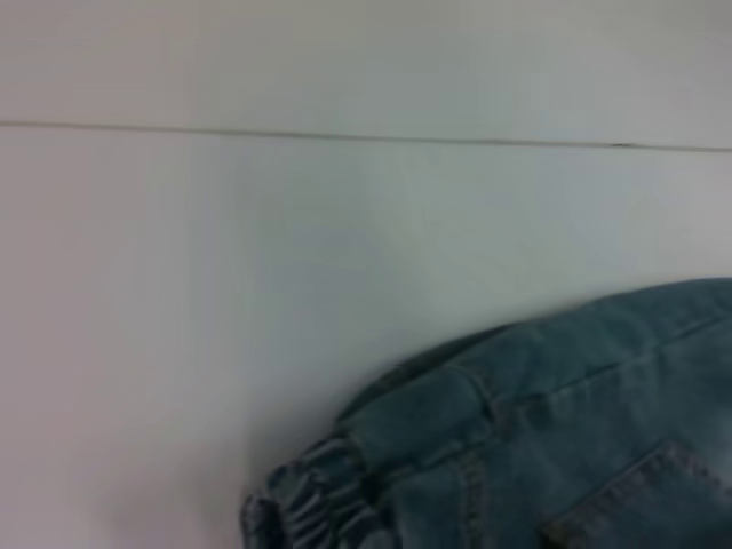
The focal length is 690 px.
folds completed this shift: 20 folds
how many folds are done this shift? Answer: 20 folds
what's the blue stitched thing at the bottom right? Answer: a denim garment
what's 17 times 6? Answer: 102
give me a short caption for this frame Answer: Blue denim with a gathered waistband lies on a plain white surface.
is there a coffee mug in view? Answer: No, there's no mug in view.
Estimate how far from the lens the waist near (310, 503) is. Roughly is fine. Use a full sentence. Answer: The camera's distance to the waist near (310, 503) comes out to 261 millimeters.
